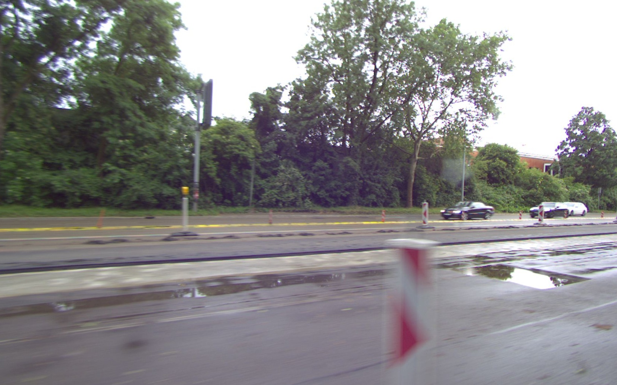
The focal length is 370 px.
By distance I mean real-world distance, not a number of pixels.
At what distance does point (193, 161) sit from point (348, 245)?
583 inches

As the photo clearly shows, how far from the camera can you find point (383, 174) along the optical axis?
3193 cm

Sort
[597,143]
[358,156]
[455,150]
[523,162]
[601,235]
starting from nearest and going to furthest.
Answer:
[601,235] < [358,156] < [455,150] < [523,162] < [597,143]

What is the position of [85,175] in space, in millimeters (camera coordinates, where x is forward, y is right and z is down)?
(20508, -12336, -903)

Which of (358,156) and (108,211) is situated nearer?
(108,211)

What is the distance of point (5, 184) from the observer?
63.5 feet

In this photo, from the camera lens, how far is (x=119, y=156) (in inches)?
876

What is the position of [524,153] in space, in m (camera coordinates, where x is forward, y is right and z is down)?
(56.39, 33.57, -5.85)

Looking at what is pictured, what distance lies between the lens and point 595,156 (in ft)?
166

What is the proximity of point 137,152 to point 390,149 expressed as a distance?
76.7 ft

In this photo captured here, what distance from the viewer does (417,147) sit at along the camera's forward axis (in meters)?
40.6

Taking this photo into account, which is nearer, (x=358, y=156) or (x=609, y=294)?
(x=609, y=294)

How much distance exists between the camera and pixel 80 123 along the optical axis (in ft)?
72.5

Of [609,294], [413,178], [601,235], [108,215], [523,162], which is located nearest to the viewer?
[609,294]

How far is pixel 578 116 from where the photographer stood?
2139 inches

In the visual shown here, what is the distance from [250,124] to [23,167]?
47.6 feet

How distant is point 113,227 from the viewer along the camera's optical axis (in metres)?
13.7

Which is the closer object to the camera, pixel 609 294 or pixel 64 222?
pixel 609 294

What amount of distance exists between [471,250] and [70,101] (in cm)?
2866

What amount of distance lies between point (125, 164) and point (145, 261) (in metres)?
16.5

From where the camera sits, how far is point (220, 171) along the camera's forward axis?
25599 millimetres

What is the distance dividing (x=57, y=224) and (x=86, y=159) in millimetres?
10366

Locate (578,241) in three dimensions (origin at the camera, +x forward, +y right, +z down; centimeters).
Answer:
(1394, 1044, 181)
